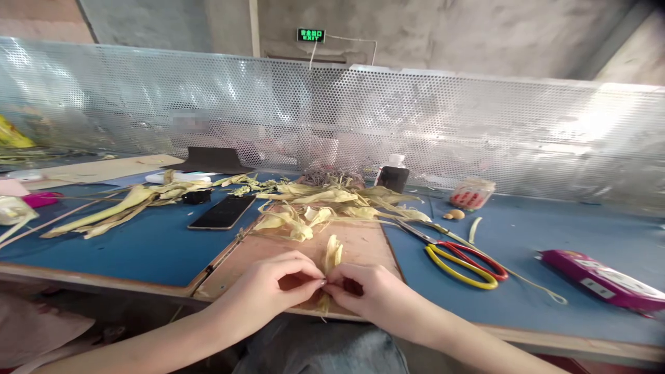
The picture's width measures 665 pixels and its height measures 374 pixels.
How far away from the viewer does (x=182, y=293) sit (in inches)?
7.85

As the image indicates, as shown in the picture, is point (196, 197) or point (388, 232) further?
point (196, 197)

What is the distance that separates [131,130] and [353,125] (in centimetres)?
108.2

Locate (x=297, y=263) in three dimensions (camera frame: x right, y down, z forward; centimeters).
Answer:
(-3.1, 10.9, 18.4)

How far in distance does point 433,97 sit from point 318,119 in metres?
0.389

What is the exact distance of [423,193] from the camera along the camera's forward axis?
62.3 centimetres

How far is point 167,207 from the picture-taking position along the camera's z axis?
1.206 feet

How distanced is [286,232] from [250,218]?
9.3 cm

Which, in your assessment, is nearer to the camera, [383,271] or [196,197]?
[383,271]

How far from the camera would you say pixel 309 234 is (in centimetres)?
30.4

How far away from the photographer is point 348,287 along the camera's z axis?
0.205m

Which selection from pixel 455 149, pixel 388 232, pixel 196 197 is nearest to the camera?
pixel 388 232

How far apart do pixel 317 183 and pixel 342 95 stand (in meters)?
0.405

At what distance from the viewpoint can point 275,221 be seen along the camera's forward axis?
1.058 ft

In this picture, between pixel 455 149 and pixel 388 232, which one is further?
pixel 455 149

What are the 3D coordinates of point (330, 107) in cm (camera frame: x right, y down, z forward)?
(1.6, -39.1, 59.0)

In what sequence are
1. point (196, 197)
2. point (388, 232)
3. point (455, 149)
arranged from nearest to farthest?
point (388, 232) → point (196, 197) → point (455, 149)

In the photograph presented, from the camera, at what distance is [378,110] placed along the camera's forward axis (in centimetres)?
57.9

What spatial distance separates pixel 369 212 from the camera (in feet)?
1.299

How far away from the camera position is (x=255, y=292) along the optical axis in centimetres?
15.2

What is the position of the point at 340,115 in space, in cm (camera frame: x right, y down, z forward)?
(5.3, -35.8, 60.0)

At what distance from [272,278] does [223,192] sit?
1.250ft

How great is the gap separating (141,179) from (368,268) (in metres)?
0.682
